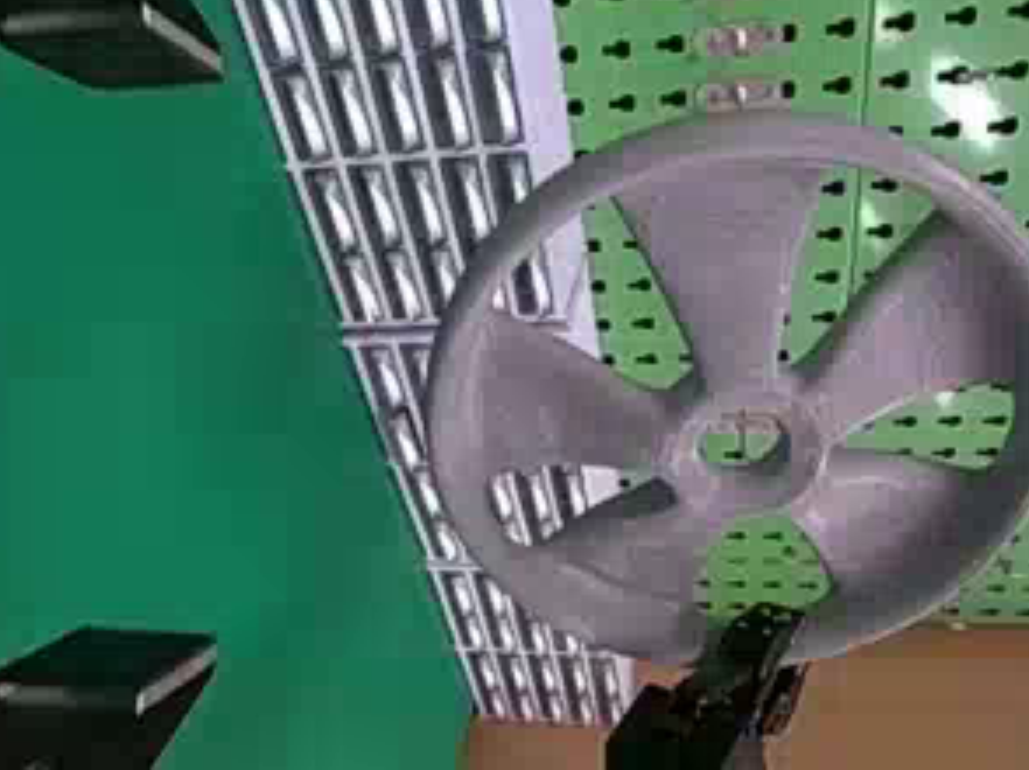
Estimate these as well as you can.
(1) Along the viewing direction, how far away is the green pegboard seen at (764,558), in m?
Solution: 1.050 meters
